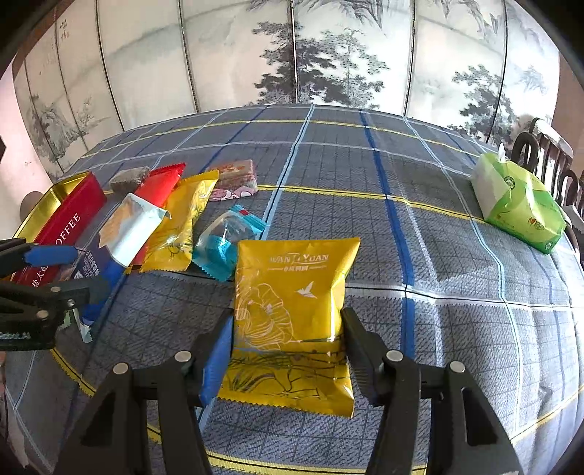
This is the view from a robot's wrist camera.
### Which is closer: the pink-wrapped snack located at 235,179, the yellow pack located at 292,310?
the yellow pack

### Is the camera more than 0.1 m away from the spot at 172,228? Yes or no?
yes

### The spot at 471,194 and the spot at 110,367: which of them is farther from the lens?
the spot at 471,194

### Am I right that the spot at 136,166 is closer to the camera than the spot at 188,299, or not? Yes or no?
no

### If I'm looking through this camera, how far away is the spot at 431,97?
0.666 m

### I want to know how far the spot at 120,190 is from the camera.
0.205 m

### how far is the pink-wrapped snack located at 235,179 from the yellow pack located at 292,310 in real life
0.137 m

### For the log: distance between the spot at 188,299 and the spot at 110,367?
0.080 m

